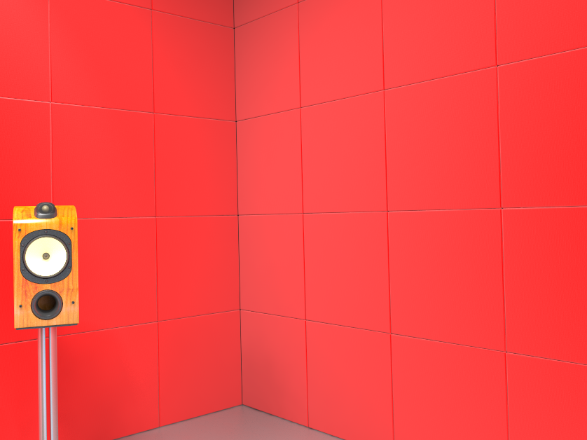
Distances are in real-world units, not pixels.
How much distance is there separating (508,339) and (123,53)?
6.71 feet

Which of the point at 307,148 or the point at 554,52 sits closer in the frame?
the point at 554,52

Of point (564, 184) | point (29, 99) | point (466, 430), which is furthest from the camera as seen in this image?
point (29, 99)

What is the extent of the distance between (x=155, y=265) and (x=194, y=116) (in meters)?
0.77

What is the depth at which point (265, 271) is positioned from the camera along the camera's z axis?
3.14 metres

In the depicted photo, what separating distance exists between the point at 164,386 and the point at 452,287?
1.47 m

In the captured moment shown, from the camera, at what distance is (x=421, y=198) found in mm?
2438

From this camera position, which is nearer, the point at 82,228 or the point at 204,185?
the point at 82,228

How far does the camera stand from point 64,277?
2.07 metres

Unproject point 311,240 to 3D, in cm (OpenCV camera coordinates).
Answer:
(8, 10, 289)

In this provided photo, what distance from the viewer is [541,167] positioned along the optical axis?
6.84 feet

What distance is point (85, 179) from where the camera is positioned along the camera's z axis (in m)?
2.71

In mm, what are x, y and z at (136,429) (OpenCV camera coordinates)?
(-728, 966, 2875)

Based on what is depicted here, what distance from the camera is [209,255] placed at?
10.4ft

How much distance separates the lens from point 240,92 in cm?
326

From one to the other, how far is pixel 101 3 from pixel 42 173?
833 millimetres

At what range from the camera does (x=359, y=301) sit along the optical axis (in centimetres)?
268

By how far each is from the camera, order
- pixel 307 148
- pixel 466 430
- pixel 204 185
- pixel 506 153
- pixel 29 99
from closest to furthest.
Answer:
pixel 506 153 < pixel 466 430 < pixel 29 99 < pixel 307 148 < pixel 204 185

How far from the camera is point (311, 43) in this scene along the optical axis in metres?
2.86

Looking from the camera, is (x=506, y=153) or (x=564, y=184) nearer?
(x=564, y=184)

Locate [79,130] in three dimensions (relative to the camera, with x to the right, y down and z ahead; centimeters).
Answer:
(-94, -39, 270)

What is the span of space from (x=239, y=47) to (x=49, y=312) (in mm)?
1790

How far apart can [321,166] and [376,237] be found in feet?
1.46
